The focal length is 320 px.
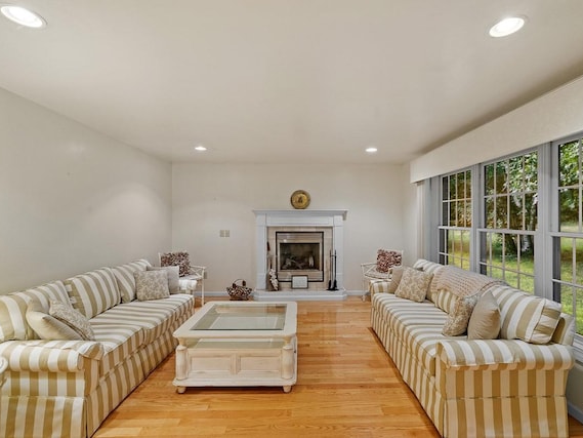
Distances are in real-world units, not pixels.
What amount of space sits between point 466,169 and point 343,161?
221 cm

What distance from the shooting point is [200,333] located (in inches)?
109

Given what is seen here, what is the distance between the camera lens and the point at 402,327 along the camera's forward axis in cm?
290

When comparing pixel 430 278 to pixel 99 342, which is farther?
pixel 430 278

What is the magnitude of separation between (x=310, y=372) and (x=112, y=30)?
304 centimetres

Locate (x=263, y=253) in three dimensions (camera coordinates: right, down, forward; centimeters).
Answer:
(-50, 64, 586)

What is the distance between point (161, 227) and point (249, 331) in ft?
11.3

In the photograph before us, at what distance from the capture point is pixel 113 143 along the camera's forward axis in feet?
13.6

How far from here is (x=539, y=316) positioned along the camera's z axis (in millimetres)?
2096

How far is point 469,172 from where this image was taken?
3838mm

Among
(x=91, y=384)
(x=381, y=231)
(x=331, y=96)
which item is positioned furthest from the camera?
(x=381, y=231)

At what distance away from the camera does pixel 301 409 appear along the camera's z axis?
2.49 metres

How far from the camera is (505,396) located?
2042 millimetres

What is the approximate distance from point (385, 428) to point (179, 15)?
2.86m

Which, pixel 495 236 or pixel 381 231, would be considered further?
pixel 381 231

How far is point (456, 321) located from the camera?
2.48 m

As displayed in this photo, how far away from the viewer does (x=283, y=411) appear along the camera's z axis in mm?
2467

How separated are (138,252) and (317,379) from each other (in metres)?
3.23

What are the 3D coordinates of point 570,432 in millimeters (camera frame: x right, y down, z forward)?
(1897, 1450, 2101)

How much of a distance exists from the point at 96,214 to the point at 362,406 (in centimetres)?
347

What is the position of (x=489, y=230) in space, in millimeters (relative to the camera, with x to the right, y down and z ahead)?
(2161, 124, 3407)

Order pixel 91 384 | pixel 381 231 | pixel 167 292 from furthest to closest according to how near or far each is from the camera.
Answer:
pixel 381 231 → pixel 167 292 → pixel 91 384

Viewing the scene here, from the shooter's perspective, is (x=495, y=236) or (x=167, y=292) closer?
(x=495, y=236)
